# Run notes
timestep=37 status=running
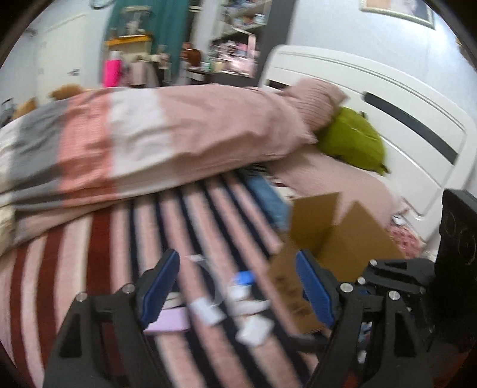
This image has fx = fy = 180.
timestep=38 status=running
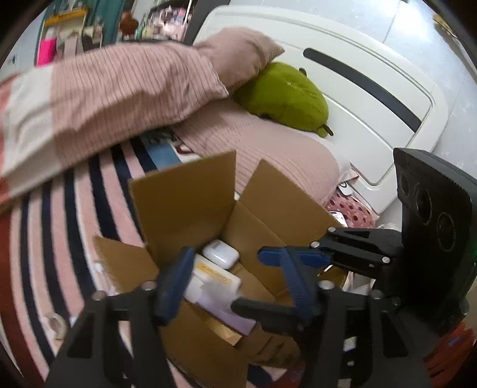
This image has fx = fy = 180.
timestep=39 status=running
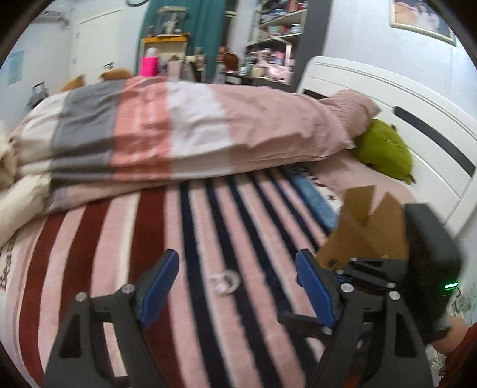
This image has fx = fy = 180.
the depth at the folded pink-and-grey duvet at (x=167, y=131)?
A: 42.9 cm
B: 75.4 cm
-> A
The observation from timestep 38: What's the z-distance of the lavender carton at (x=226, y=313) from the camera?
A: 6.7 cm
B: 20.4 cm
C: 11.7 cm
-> B
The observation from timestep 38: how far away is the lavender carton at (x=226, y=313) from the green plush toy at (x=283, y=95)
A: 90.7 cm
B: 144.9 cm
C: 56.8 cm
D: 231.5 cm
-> C
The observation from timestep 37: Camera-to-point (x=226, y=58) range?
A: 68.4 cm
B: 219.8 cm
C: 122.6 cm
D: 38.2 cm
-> C
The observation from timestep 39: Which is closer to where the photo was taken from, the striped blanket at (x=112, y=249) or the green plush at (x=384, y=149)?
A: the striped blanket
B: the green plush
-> A
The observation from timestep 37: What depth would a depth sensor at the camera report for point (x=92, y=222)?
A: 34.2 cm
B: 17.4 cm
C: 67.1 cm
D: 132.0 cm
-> A
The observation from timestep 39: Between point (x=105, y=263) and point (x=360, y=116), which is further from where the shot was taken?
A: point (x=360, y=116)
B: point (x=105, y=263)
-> A
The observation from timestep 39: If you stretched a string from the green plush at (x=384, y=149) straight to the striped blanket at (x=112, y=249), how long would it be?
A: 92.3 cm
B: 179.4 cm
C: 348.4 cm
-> A
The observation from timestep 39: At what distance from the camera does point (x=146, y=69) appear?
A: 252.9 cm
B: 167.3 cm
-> B
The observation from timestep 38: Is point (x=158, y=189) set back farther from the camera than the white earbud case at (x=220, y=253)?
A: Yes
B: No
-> B
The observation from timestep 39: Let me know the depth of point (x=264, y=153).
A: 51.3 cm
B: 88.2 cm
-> A
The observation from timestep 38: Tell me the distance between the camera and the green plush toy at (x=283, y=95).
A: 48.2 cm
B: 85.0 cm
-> A
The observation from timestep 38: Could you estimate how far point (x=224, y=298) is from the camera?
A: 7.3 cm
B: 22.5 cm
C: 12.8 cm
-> B
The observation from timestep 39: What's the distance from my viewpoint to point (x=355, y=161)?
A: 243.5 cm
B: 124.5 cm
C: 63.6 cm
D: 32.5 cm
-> C
